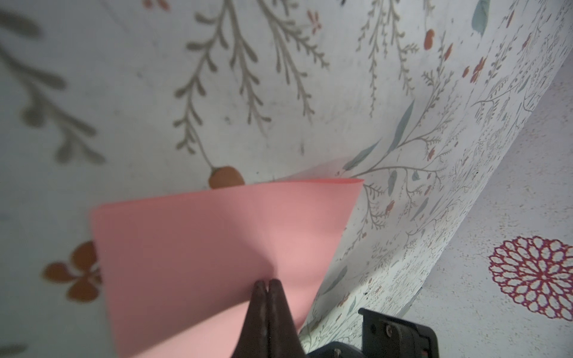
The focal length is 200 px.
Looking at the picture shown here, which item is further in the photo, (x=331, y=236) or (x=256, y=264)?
(x=331, y=236)

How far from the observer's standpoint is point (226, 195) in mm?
64

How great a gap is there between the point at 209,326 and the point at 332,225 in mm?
73

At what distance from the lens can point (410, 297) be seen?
0.57m

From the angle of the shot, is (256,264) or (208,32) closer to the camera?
(208,32)

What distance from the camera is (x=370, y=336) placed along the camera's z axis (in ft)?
0.51

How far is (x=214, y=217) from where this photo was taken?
6.4 centimetres

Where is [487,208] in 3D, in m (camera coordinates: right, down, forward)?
(0.573, 0.076, 0.525)

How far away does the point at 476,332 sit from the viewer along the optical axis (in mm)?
556

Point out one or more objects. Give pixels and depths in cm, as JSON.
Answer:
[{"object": "sheet", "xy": [217, 236], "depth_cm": 6.8}]

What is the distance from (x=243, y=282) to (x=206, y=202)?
0.146 ft

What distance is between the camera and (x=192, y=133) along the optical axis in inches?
1.98

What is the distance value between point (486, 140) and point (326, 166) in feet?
1.04

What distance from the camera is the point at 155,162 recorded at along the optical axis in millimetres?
48

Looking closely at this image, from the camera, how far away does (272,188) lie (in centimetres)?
7.3

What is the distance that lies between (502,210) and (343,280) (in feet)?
2.06

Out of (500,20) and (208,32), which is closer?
(208,32)

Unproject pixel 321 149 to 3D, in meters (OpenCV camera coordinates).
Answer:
(0.021, -0.011, 0.081)
